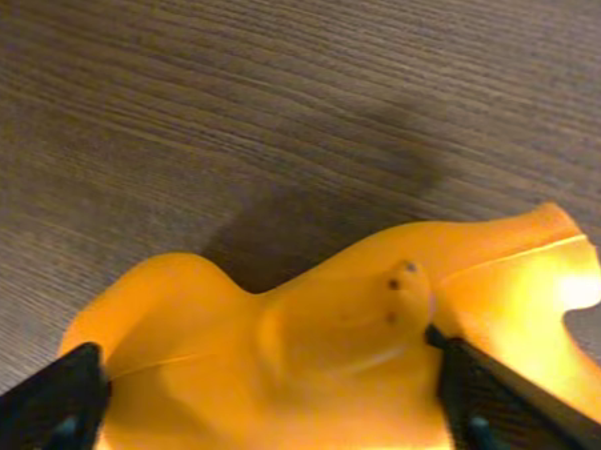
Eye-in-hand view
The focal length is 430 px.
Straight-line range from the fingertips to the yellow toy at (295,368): 5 millimeters.
